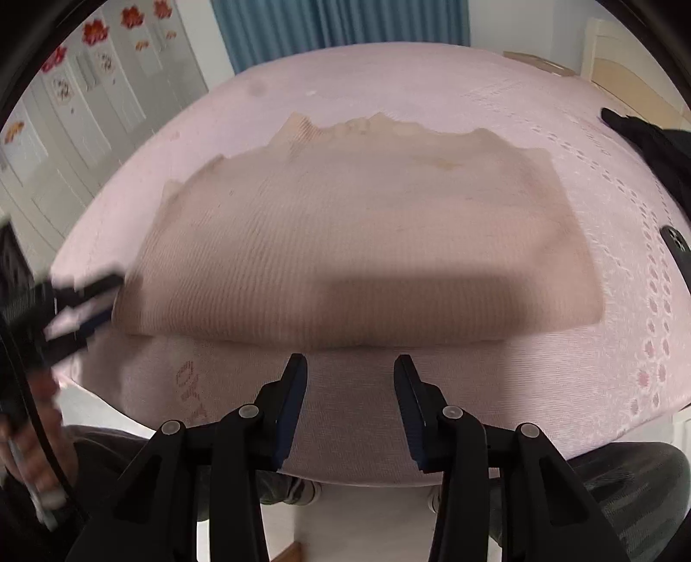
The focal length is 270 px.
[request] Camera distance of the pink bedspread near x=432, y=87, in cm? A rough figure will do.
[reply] ~38 centimeters
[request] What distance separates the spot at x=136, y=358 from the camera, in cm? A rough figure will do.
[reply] ~16 centimeters
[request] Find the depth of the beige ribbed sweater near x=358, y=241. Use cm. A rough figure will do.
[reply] ~16 centimeters
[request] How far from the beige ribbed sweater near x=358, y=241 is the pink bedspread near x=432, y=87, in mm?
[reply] ~453 millimeters
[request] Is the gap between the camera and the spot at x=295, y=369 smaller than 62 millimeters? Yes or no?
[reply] No
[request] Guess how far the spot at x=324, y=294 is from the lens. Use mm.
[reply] ~148 millimeters
